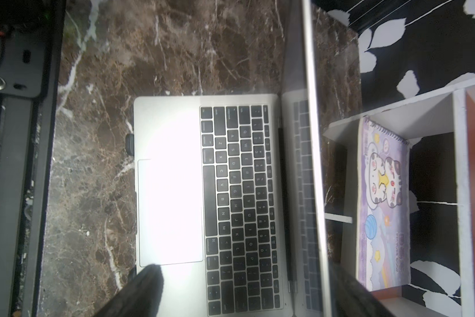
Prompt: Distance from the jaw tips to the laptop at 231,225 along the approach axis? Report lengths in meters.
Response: Measured along the approach axis, the fingertips are short of the laptop at 231,225 by 0.148 m.

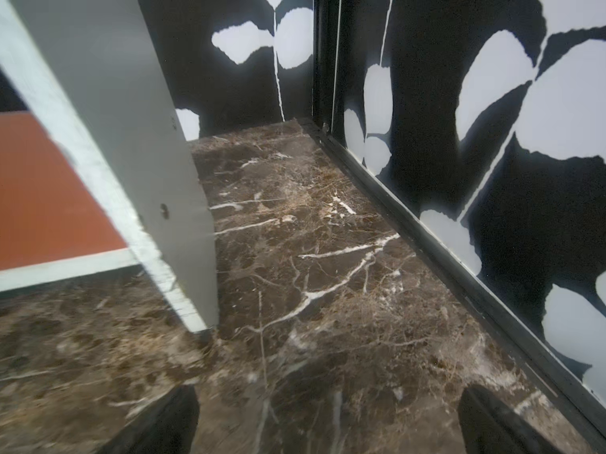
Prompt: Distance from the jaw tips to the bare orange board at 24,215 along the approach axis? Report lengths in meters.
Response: Measured along the approach axis, the fingertips are short of the bare orange board at 24,215 by 0.060 m.

